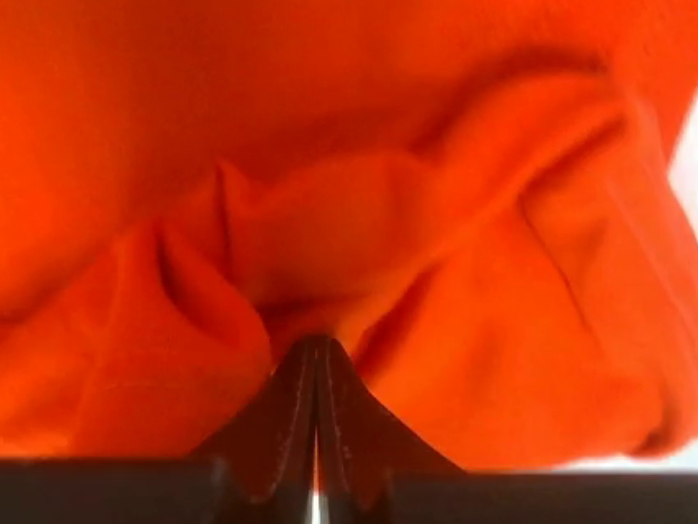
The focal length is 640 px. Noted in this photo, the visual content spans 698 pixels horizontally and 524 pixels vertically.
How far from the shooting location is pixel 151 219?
6.08 inches

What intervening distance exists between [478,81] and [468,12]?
0.015 m

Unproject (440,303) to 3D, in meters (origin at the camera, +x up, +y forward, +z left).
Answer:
(-0.011, 0.166, -0.023)

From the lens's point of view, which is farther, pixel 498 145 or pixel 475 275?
pixel 475 275

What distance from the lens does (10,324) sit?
0.162 m

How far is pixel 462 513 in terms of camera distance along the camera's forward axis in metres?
0.032

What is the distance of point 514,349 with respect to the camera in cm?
17.8

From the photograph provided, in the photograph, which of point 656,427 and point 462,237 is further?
point 656,427

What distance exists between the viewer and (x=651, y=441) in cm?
19.6

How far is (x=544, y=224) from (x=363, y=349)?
55 mm

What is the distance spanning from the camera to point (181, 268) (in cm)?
14.8

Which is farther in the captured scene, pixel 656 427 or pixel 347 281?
pixel 656 427

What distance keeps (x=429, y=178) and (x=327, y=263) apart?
3.0 centimetres

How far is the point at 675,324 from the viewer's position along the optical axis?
0.167m

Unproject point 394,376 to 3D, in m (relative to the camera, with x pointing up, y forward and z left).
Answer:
(-0.031, 0.173, -0.012)

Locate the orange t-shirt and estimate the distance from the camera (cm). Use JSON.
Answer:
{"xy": [202, 76], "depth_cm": 14.1}

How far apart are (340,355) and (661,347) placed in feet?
0.303

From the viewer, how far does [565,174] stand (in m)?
0.143
